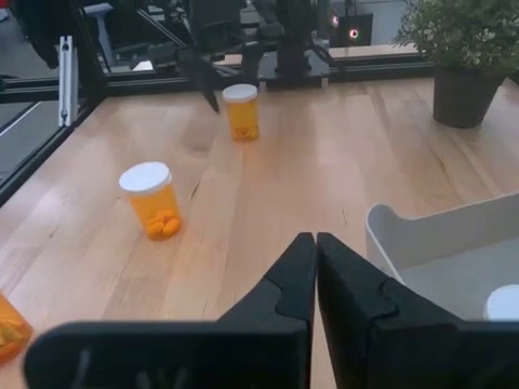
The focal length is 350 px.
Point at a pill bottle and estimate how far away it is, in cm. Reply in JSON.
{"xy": [147, 178], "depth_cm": 31.9}
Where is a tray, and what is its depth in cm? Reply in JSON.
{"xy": [517, 238], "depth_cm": 31.3}
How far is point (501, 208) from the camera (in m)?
0.306
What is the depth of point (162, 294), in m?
0.294
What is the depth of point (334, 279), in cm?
8.4
